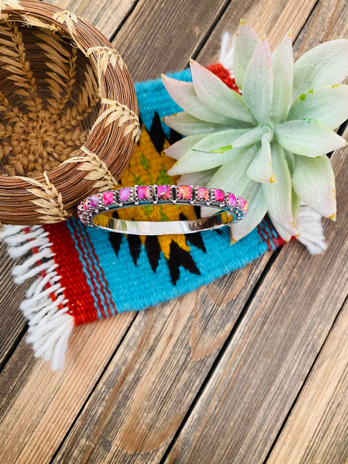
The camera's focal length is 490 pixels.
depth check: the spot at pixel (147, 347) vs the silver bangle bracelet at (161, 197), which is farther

the spot at pixel (147, 347)

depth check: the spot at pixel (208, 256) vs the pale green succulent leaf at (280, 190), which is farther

the spot at pixel (208, 256)

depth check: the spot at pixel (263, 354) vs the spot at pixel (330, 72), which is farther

the spot at pixel (263, 354)

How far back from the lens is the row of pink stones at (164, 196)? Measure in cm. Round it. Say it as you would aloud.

nineteen centimetres

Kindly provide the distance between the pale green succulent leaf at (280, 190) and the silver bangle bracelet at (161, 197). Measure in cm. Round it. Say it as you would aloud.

six centimetres

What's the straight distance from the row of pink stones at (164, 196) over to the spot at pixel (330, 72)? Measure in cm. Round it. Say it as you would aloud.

nine centimetres

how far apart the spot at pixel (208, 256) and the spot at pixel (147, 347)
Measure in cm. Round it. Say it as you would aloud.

six centimetres

